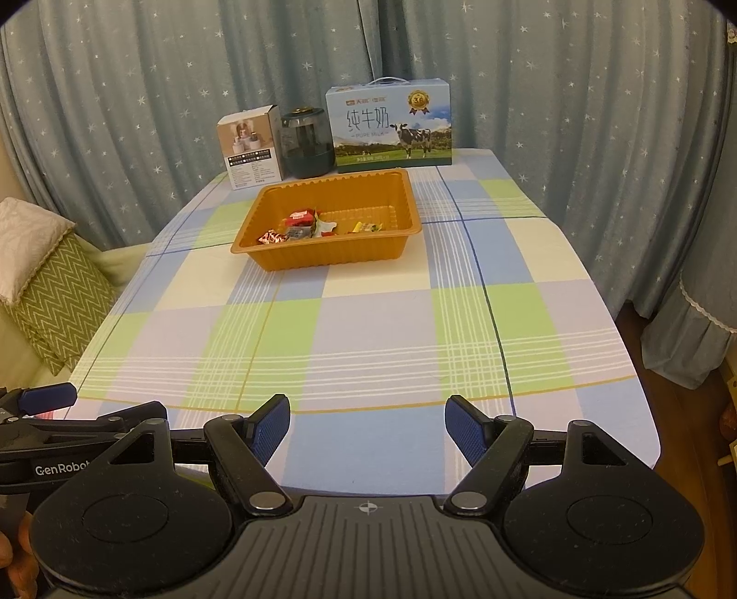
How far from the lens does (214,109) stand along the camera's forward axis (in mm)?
835

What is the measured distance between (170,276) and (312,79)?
2.358ft

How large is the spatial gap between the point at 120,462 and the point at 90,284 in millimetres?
1327

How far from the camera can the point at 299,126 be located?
69.2cm

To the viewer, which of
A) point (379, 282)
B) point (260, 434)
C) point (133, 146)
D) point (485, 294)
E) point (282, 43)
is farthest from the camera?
point (133, 146)

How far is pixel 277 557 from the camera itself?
42 millimetres

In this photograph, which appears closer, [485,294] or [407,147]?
[485,294]

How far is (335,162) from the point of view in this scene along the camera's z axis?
2.628 feet

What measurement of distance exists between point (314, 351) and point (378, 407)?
10.9 cm

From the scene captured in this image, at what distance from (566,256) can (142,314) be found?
70.1 centimetres

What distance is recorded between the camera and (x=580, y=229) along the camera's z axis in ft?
3.73

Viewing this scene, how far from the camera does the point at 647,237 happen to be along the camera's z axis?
934 millimetres

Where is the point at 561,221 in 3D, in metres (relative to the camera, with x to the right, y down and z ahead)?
(0.745, -0.374, 1.136)

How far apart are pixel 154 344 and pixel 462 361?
0.43 metres

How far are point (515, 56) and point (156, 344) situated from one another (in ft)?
3.55

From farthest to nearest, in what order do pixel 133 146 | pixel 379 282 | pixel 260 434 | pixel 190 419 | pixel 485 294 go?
pixel 133 146, pixel 379 282, pixel 485 294, pixel 190 419, pixel 260 434

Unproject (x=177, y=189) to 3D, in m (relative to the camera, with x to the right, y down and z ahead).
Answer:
(-0.677, -0.462, 1.026)

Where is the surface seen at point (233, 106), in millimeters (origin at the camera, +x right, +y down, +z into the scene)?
(-402, -636, 829)

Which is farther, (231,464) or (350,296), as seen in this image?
(350,296)

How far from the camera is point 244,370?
394mm

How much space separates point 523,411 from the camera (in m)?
0.31

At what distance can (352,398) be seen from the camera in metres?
0.35

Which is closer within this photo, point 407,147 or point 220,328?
point 220,328
